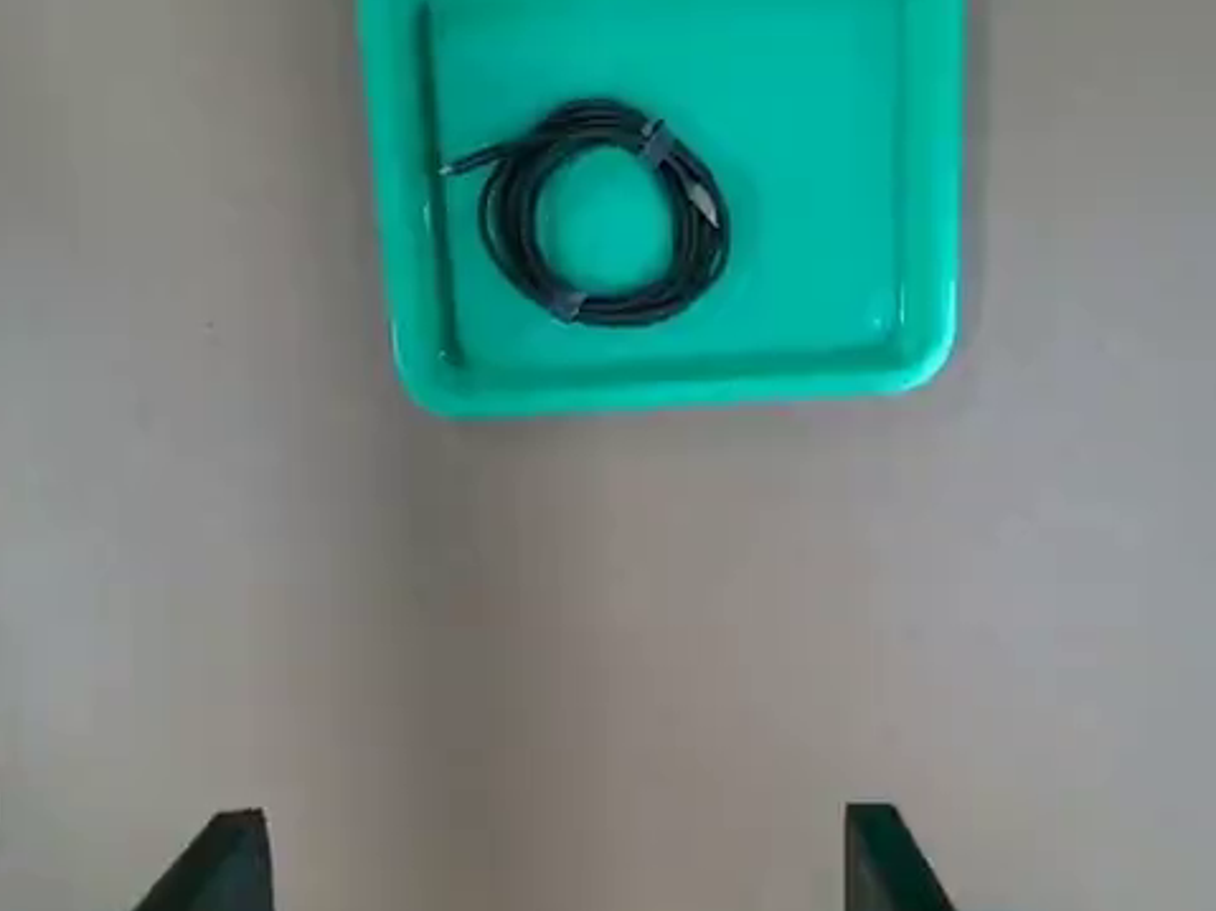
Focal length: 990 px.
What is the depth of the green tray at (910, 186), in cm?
56.8
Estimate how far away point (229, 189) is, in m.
0.584
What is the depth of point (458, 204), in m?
0.587
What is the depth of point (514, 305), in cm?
60.2
